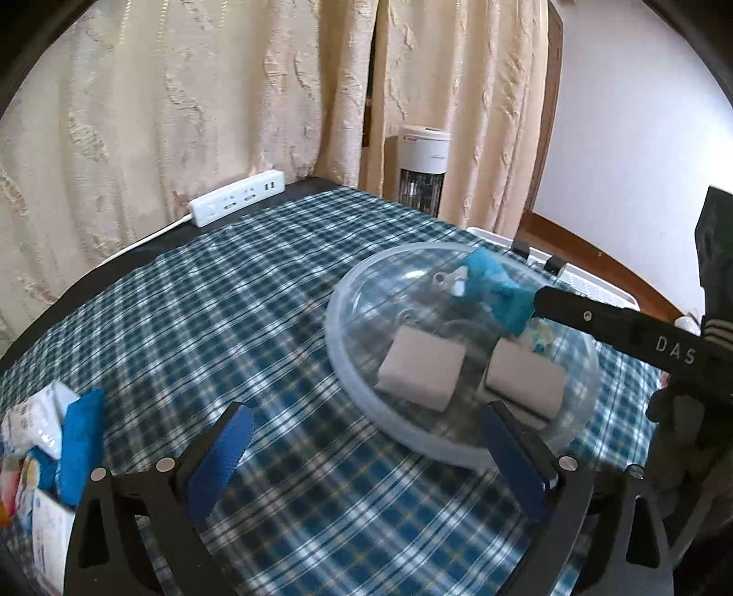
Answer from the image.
Relative to the camera, the white power strip located at (238, 201) sits at a depth of 16.7 in.
The range from the camera to the tabletop located at (257, 293) is 10.6 in.
The point at (287, 443) lies at roughly 6.5 in from the camera.
